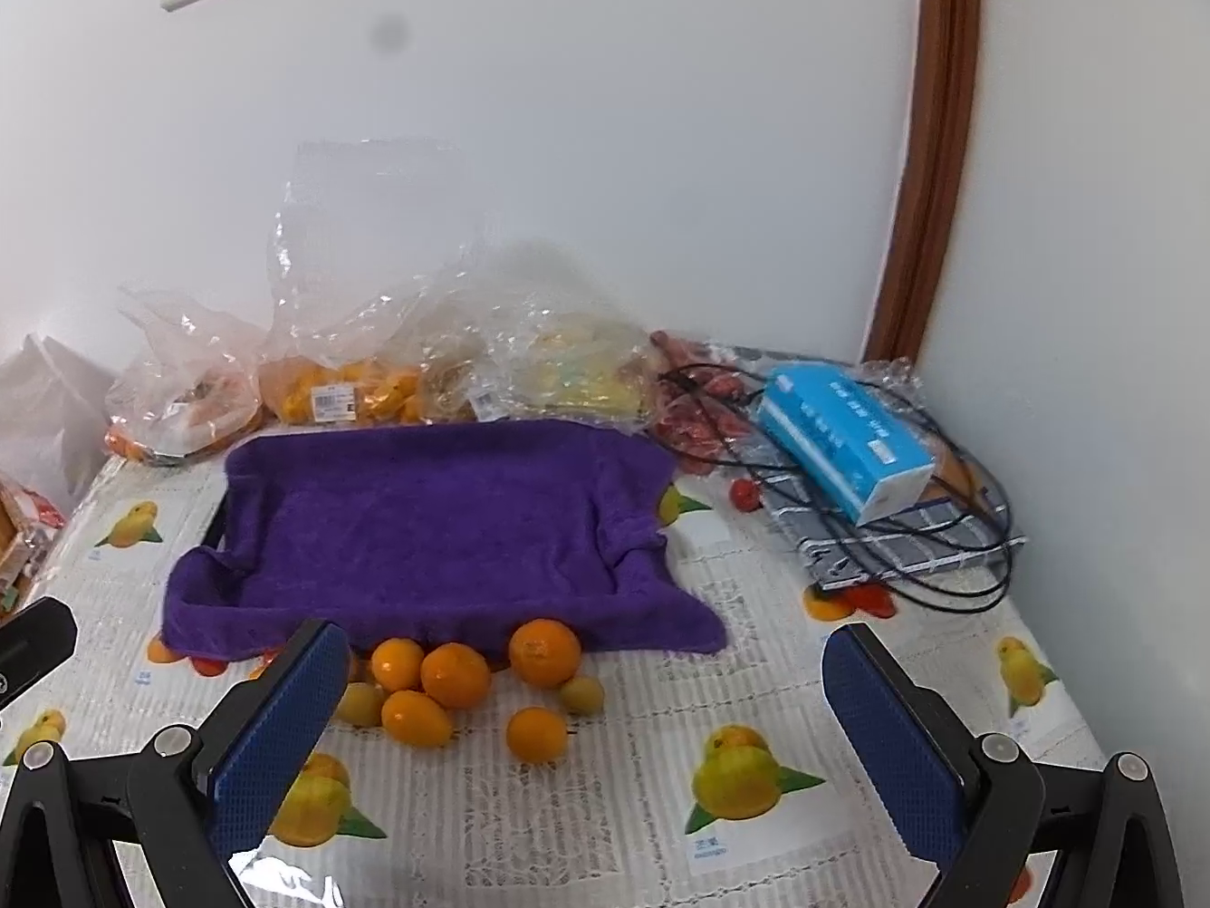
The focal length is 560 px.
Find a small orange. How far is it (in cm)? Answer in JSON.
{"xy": [542, 651], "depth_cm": 30.5}
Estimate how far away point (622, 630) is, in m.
0.34
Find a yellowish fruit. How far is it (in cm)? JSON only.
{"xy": [583, 696], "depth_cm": 29.8}
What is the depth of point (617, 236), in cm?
55.8
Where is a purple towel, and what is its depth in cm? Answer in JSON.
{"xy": [432, 533], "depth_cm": 41.6}
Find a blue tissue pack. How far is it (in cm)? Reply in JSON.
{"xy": [825, 418], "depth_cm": 43.8}
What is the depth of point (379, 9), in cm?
37.0
